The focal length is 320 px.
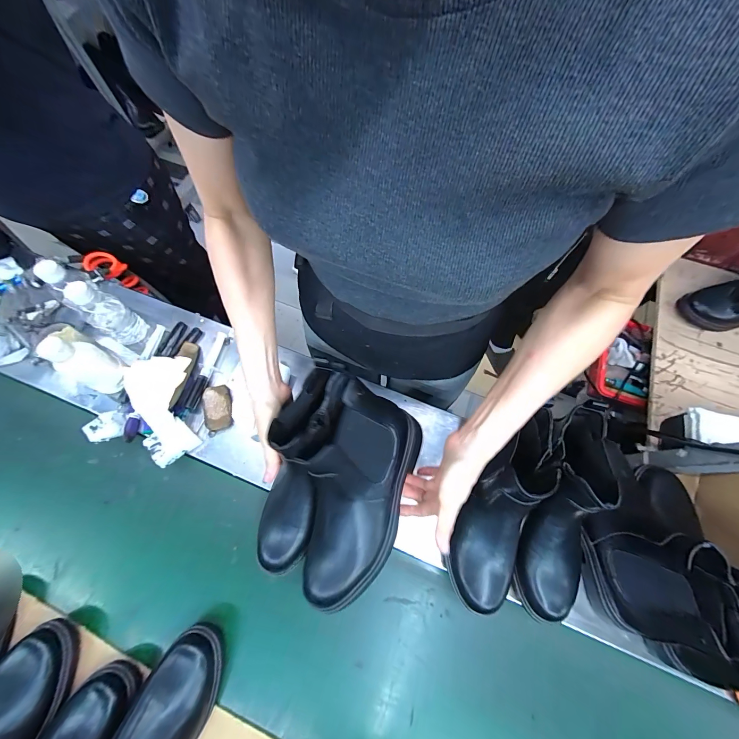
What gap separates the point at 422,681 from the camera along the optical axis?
1.515ft

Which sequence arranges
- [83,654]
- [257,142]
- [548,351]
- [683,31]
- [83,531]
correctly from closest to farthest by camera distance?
1. [683,31]
2. [257,142]
3. [548,351]
4. [83,654]
5. [83,531]

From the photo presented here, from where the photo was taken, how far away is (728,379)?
0.650 meters

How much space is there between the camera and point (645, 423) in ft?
2.088

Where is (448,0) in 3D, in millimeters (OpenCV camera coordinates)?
(31, -146, 126)

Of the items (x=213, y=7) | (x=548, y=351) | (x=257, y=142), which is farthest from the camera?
(x=548, y=351)

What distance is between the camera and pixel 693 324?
701 millimetres

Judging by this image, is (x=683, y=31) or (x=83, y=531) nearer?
(x=683, y=31)

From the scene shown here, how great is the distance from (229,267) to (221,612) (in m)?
0.505

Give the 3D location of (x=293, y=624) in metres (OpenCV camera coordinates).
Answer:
(-0.114, 0.381, 0.472)

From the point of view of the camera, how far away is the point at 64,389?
0.560m

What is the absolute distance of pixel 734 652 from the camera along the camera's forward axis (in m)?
0.323

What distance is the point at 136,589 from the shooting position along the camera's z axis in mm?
490

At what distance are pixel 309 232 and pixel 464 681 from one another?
63.6 centimetres

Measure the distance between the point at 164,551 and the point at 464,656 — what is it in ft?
1.627

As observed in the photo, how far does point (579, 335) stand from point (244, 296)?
37.4cm

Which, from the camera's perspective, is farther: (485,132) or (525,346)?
(525,346)

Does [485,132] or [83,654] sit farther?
[83,654]

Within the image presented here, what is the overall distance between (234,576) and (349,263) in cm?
51.6

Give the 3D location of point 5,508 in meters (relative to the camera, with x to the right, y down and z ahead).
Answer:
(-0.607, 0.232, 0.528)

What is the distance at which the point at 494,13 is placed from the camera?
0.125 m

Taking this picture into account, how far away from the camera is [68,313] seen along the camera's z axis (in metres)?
0.629

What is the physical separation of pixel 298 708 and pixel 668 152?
2.210ft
